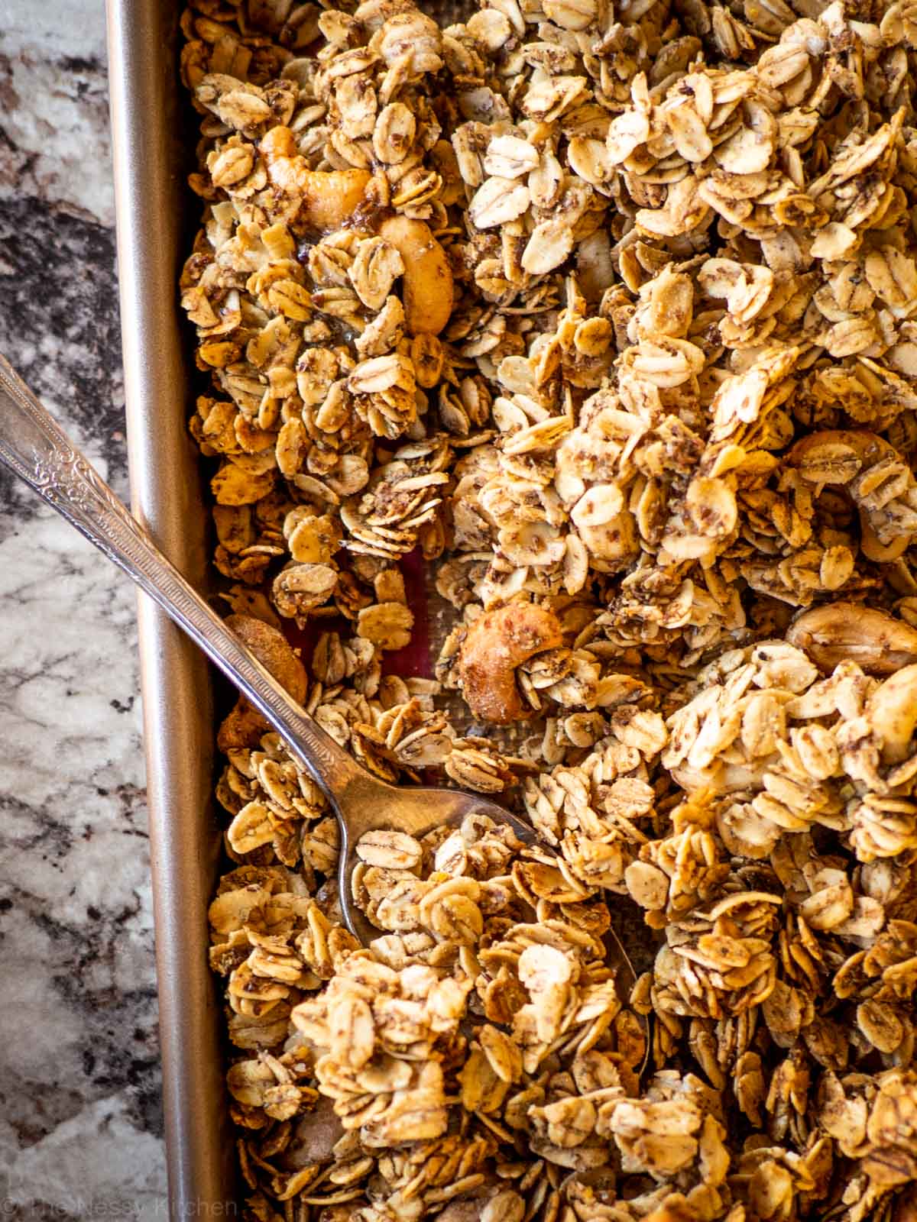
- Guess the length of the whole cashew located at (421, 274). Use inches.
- 1 inch
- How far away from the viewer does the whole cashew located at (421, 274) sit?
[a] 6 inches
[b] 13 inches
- b
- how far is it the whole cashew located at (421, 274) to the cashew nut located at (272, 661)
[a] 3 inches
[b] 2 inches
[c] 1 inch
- a
